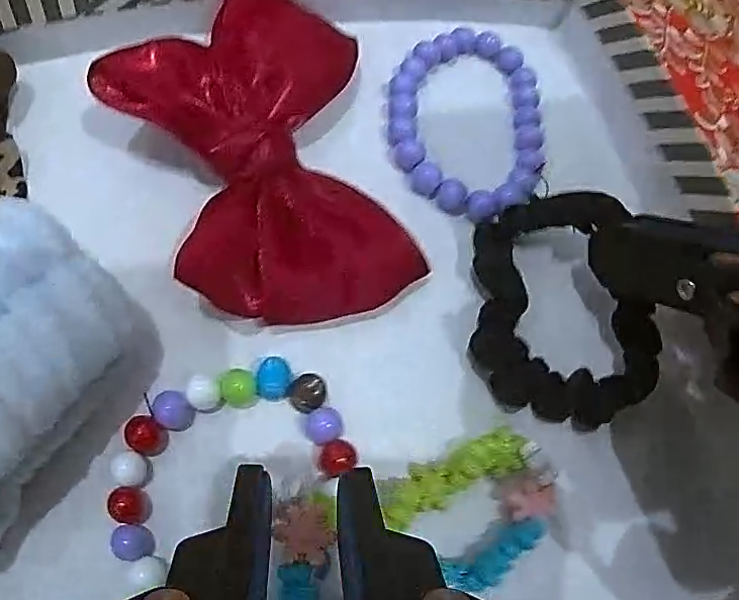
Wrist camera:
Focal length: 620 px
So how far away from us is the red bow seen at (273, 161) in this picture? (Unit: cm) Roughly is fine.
approximately 16 centimeters

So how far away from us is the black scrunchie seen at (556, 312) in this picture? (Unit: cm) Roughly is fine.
approximately 18 centimeters

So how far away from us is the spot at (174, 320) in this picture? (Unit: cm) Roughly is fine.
approximately 16 centimeters

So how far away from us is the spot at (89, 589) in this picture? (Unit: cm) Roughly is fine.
approximately 13 centimeters

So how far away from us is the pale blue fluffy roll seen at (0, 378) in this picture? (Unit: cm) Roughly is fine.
approximately 11 centimeters

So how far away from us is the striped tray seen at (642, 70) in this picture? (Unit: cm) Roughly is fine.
approximately 19 centimeters

